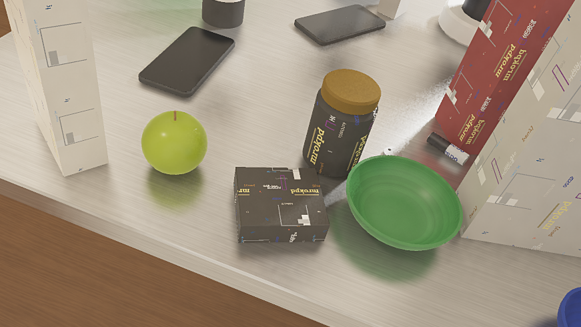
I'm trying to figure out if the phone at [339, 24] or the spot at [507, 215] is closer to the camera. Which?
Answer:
the spot at [507, 215]
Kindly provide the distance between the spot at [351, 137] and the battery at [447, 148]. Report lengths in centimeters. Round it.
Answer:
16 cm
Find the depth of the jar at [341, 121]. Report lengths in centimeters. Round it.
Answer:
44 cm
